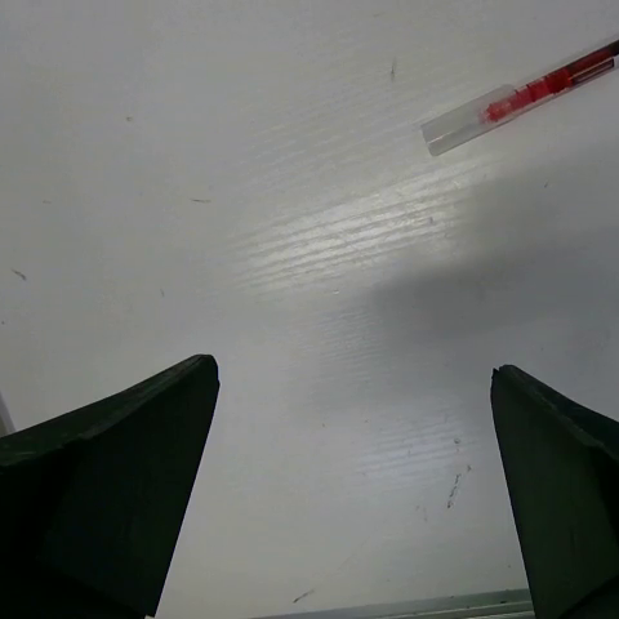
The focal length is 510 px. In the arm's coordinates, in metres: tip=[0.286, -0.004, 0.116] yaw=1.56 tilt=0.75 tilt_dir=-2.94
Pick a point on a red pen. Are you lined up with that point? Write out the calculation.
Red pen: at (504, 103)
Spot straight below the gripper: (402, 316)
Gap right in the image: about 0.045 m
Gap up in the image: about 0.097 m
Image right, in the arm's axes = (cos(yaw), sin(yaw)) = (cos(1.56), sin(1.56)) = (0.011, 1.000)
Image up, in the arm's axes = (-sin(yaw), cos(yaw)) = (-1.000, 0.011)
Move = gap right * image right + gap up * image up = 0.045 * (0.011, 1.000) + 0.097 * (-1.000, 0.011) = (-0.097, 0.046) m
Target = tip + move = (0.286, -0.004) + (-0.097, 0.046) = (0.189, 0.042) m
Distance to move = sqrt((-0.097)^2 + 0.046^2) = 0.107 m
Lined up (within 0.02 m)? 0.107 >= 0.02, so no
